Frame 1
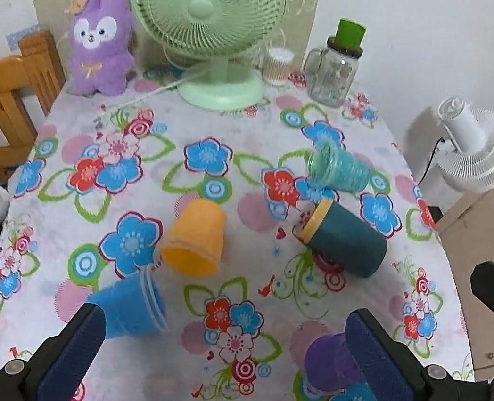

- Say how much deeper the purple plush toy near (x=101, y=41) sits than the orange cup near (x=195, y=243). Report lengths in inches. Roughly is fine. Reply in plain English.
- Around 6 in deeper.
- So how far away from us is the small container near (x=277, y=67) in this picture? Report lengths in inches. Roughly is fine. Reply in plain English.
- It's roughly 22 in from the lens.
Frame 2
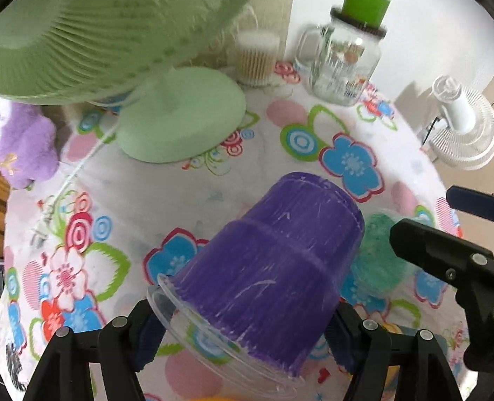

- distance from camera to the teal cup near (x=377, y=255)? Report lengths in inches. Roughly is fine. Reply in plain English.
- About 6 in.
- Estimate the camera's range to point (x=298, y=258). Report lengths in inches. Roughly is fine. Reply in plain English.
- I'd say 3 in.
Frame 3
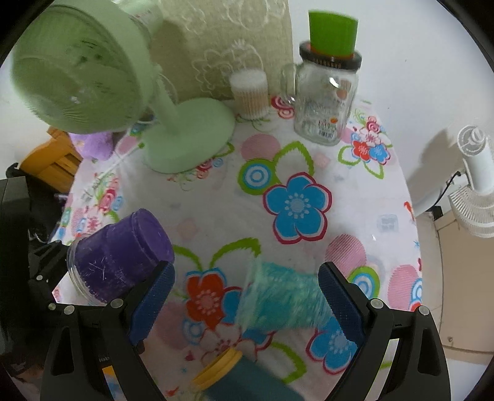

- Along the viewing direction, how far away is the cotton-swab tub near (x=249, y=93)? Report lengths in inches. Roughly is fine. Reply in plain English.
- Close to 10 in.
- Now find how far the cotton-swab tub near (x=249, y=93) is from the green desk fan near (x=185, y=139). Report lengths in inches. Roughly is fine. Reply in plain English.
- I get 5 in.
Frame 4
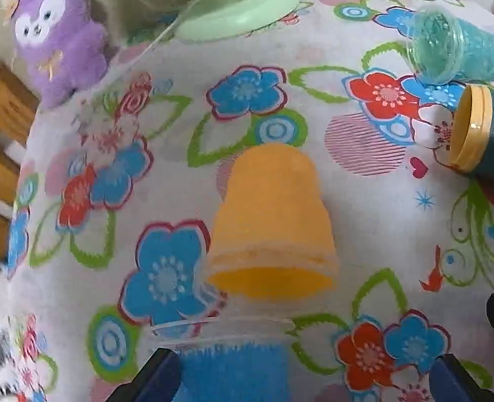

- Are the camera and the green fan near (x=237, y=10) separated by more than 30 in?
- no
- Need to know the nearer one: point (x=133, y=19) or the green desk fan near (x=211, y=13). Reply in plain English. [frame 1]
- The green desk fan near (x=211, y=13), it seems.
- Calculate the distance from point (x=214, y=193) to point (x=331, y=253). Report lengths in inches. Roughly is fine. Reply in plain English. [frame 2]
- 6 in or so.
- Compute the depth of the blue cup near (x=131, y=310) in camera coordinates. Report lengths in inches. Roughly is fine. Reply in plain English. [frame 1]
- 10 in, roughly.
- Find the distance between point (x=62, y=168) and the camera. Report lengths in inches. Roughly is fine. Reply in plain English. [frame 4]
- The camera is 12 in from point (x=62, y=168).
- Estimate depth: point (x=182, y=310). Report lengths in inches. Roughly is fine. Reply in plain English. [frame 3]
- The camera is 8 in from point (x=182, y=310).
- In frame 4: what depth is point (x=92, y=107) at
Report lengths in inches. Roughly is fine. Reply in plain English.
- 14 in.
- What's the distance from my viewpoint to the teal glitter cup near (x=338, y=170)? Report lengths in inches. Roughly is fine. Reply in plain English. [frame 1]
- 16 in or so.
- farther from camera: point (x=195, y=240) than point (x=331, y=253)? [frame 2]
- yes
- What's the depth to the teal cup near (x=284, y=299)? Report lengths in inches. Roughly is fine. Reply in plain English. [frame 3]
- Around 5 in.
